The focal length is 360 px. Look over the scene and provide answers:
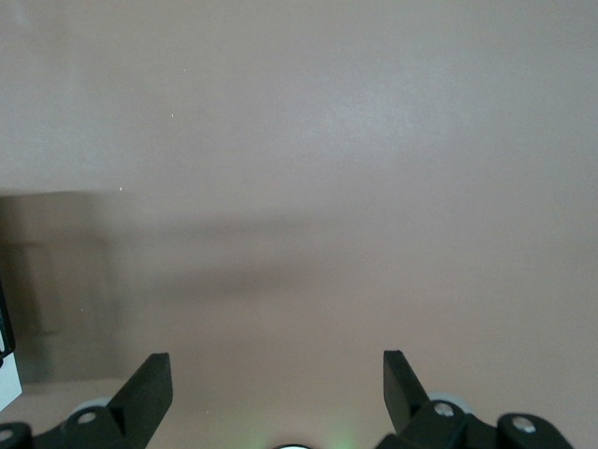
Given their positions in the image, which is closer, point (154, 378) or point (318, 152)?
point (154, 378)

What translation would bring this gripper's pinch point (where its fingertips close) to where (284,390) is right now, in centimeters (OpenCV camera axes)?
(-2.1, 24.9, 51.2)

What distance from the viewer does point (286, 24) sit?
56.3 cm

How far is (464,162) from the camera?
1.944 feet

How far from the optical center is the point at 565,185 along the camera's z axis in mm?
594

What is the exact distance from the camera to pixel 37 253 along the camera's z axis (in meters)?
0.64

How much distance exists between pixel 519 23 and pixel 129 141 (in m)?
0.65

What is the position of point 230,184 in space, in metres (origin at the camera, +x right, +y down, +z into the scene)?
(-0.120, -0.069, 0.610)

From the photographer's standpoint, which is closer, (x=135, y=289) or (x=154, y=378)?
(x=154, y=378)

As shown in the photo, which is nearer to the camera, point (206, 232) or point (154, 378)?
point (154, 378)

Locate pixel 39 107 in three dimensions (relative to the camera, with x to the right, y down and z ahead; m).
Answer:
(-0.435, -0.198, 0.595)

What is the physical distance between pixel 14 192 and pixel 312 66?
1.816ft

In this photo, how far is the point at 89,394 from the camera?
689mm

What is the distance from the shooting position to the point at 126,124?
59.7cm

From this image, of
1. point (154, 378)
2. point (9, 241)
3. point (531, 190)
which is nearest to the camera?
point (154, 378)

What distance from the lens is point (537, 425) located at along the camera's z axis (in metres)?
0.09

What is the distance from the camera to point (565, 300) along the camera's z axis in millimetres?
628

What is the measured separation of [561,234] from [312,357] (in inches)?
18.93

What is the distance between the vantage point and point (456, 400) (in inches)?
26.33

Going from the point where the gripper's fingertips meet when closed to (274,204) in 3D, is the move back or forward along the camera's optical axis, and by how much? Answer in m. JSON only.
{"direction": "forward", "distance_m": 0.450}

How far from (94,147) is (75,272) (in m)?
0.23

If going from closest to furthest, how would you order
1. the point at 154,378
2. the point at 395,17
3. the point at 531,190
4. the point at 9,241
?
the point at 154,378 < the point at 395,17 < the point at 531,190 < the point at 9,241

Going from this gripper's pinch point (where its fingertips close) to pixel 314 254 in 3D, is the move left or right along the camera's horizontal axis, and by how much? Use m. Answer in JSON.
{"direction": "right", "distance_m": 0.034}

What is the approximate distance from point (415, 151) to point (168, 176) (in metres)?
0.41

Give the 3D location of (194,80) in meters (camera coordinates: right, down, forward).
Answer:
(-0.172, -0.234, 0.582)

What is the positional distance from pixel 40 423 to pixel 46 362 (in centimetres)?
13.2

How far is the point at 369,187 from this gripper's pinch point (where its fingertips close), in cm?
47.4
